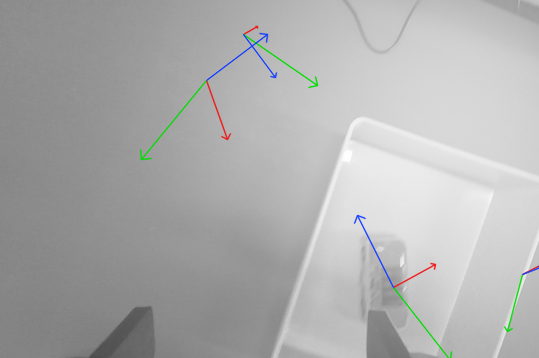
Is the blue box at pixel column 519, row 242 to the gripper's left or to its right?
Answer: right
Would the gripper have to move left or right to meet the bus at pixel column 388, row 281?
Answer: right
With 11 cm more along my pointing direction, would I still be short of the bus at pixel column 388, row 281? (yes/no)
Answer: yes
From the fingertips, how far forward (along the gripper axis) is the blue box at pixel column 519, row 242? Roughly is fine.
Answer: 26 cm
